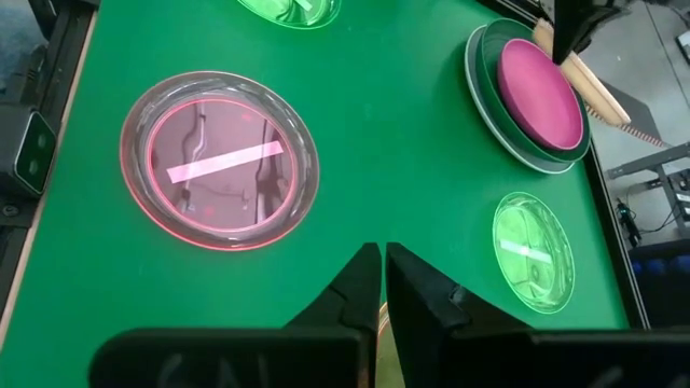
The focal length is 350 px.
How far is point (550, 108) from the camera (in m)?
0.542
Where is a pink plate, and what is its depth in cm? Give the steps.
Position in the image: (537, 93)
Edge pixels: (505, 46), (572, 148)
Size in pixels = √((572 - 505)² + (148 - 46)²) = 122 px
Physical size ≈ 18.6 cm
Distance = focal length · physical size / size in pixels = 350 · 18.6 / 122 = 53.4 cm
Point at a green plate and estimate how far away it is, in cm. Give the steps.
Position in the image: (530, 240)
Edge pixels: (513, 193), (553, 312)
Size in pixels = √((553 - 513)² + (312 - 193)²) = 126 px
Physical size ≈ 16.0 cm
Distance = focal length · physical size / size in pixels = 350 · 16.0 / 126 = 44.4 cm
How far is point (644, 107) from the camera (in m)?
3.179
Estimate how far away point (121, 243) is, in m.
0.242
